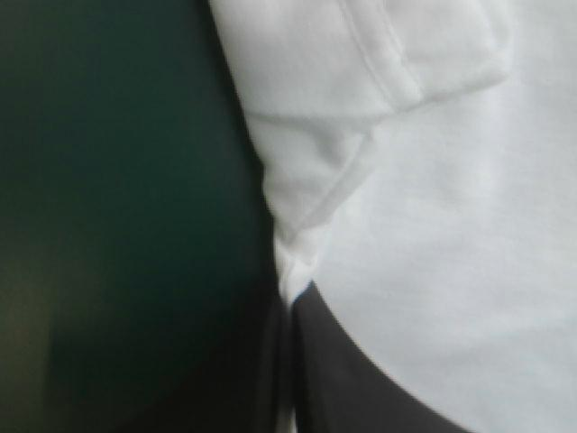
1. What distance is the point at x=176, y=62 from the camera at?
122 millimetres
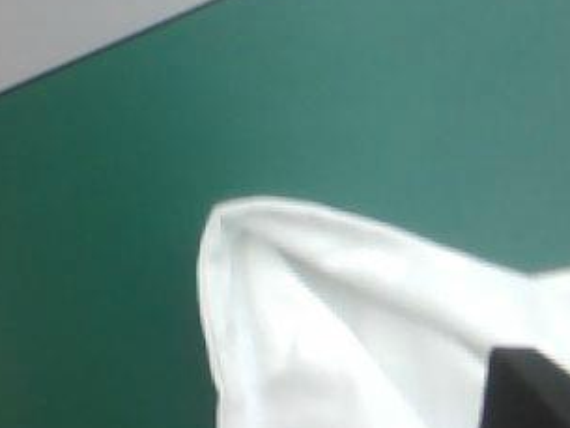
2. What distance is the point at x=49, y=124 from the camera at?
378 millimetres
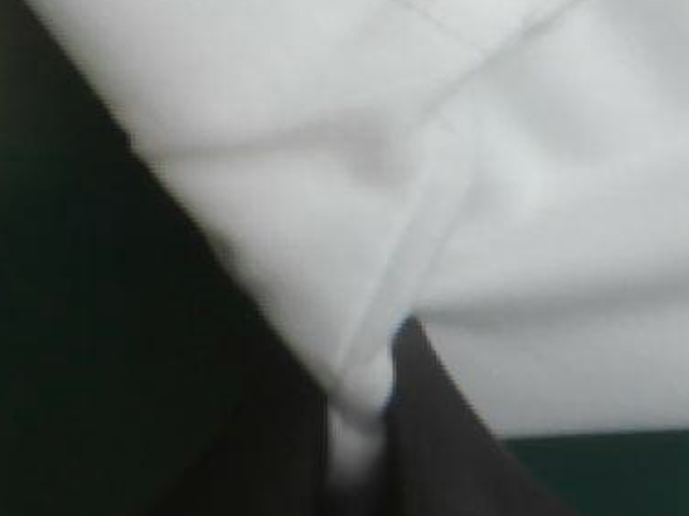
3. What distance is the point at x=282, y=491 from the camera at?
80 millimetres
